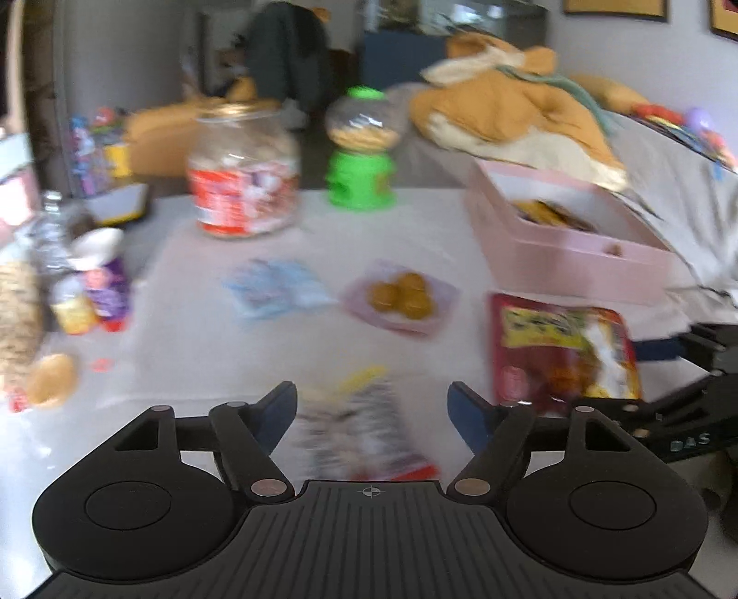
The estimated depth of the surface at (117, 182) from the camera is 2.239 m.
The camera's distance to the surface at (513, 237) comes out to 0.270 m.
The surface at (167, 307) has a depth from the camera of 0.254 m.
The depth of the surface at (232, 184) is 0.307 m.
Comparing the surface at (423, 306) with the surface at (398, 49), the nearer to the camera is the surface at (423, 306).
The camera depth at the surface at (182, 314) is 0.248 m.
Between the surface at (167, 307) and the surface at (398, 49), the distance is 1.546 m.
